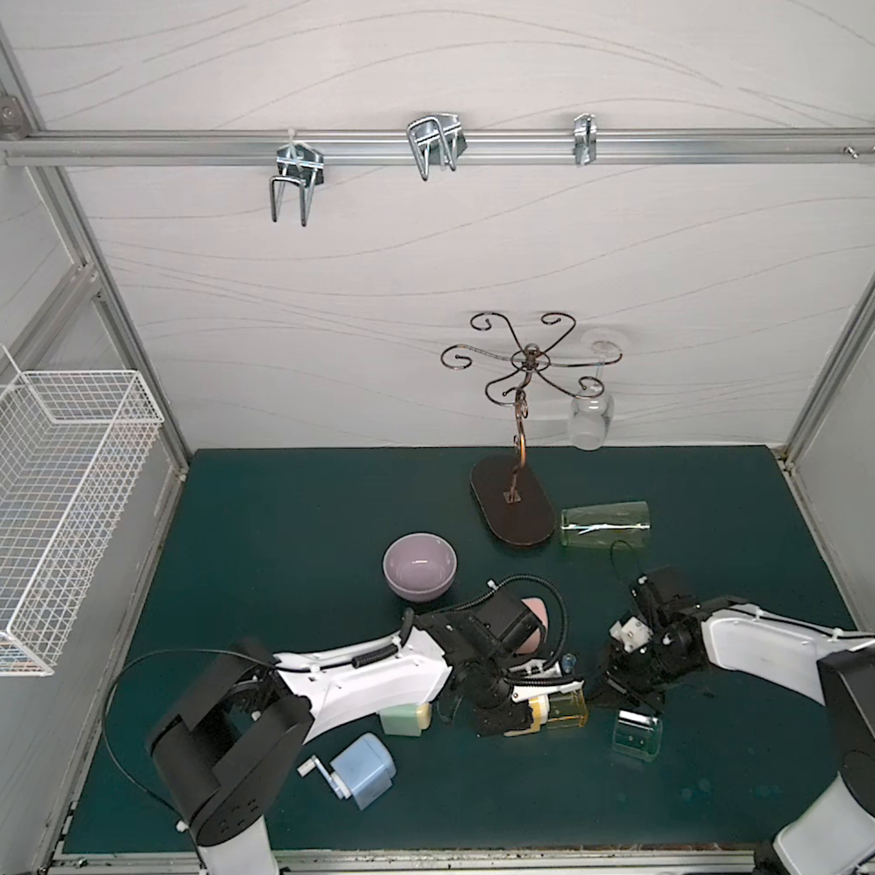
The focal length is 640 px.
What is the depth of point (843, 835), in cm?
56.7
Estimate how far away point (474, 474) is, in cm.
118.6
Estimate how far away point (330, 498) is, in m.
1.19
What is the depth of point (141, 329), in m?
1.06
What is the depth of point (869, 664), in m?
0.50
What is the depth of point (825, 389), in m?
1.13
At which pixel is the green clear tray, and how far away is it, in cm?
(636, 733), 89.6 cm
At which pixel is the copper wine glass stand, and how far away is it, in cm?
(509, 489), 113.5 cm
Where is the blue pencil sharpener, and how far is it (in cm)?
(363, 773), 78.1 cm
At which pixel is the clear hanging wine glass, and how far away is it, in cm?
(593, 415), 101.3 cm
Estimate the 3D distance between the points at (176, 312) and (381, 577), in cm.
54.3
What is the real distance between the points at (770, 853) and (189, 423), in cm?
114.4
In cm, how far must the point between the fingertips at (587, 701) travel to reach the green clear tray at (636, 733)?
7.9
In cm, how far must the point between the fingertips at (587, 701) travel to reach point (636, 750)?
9.0
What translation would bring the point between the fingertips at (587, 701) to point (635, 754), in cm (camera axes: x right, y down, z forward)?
5.9, 6.2, -3.3
